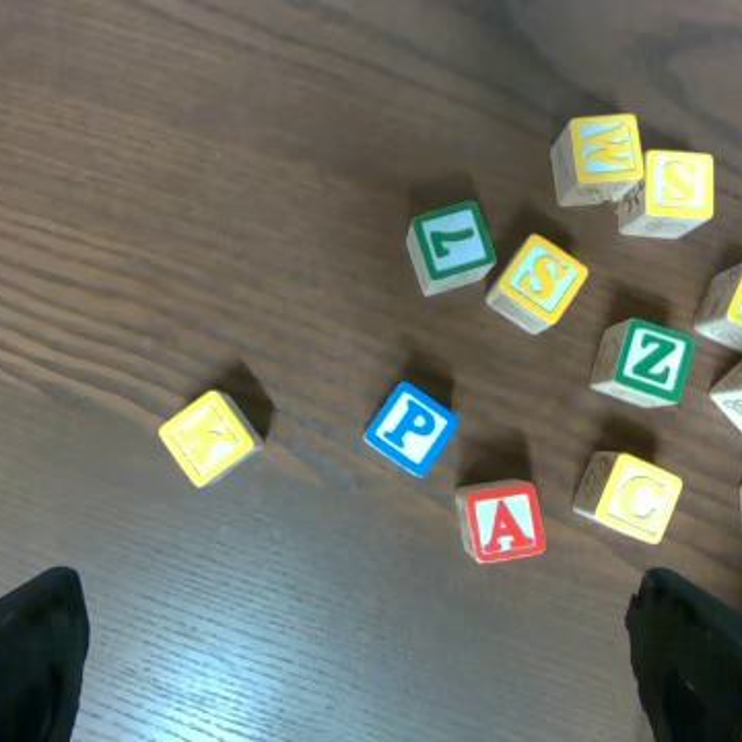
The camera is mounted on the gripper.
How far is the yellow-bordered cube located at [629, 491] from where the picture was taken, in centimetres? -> The camera is 27.8 cm from the yellow-bordered cube located at [629, 491].
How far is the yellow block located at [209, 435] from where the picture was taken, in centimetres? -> The camera is 27.9 cm from the yellow block located at [209, 435].
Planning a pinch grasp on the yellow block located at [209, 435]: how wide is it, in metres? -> Around 0.032 m across.
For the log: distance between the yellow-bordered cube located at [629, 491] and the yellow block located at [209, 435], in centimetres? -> That's roughly 17.6 cm.
